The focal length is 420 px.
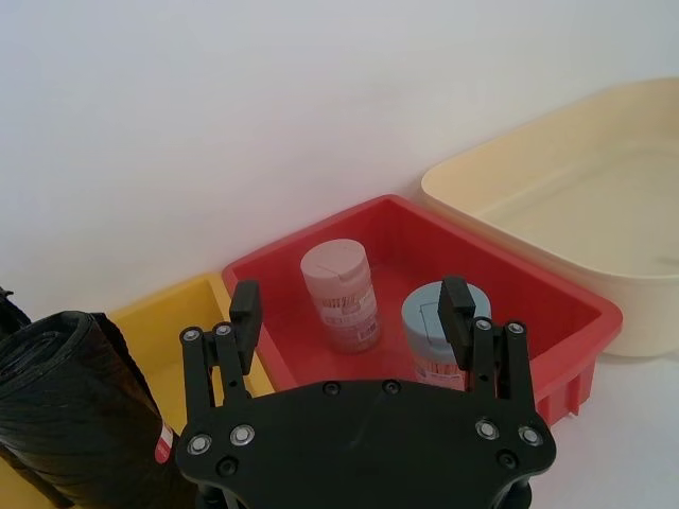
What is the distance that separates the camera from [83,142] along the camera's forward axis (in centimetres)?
31.0

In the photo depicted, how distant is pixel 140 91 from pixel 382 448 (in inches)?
12.63

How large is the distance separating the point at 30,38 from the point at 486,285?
360 mm

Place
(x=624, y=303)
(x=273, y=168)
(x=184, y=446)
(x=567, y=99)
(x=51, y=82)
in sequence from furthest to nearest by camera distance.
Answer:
(x=567, y=99) → (x=273, y=168) → (x=51, y=82) → (x=624, y=303) → (x=184, y=446)

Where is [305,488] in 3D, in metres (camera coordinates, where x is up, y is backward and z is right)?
(-0.053, -0.092, -0.008)

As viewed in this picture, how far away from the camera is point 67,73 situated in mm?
297

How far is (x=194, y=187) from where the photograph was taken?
1.155ft

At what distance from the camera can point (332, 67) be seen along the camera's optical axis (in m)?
0.360

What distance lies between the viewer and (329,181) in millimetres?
402

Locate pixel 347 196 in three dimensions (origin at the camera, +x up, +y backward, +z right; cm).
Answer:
(5.1, -41.4, 0.6)

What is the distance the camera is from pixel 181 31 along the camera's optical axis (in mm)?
313

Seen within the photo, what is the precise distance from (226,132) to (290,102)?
60 mm

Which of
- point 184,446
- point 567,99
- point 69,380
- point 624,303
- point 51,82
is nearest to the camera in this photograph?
point 184,446

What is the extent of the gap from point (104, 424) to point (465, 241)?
246 mm

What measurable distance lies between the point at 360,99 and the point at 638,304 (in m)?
0.267

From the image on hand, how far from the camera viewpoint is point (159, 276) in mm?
359

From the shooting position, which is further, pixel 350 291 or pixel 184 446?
pixel 350 291

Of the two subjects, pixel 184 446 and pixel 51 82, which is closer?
pixel 184 446

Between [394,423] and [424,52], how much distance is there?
365 mm

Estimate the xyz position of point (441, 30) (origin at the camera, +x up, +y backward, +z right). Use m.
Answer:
(0.201, -0.383, 0.093)

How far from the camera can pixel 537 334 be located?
0.870 ft

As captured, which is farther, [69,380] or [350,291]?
[350,291]

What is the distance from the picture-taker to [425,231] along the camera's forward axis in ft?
1.161
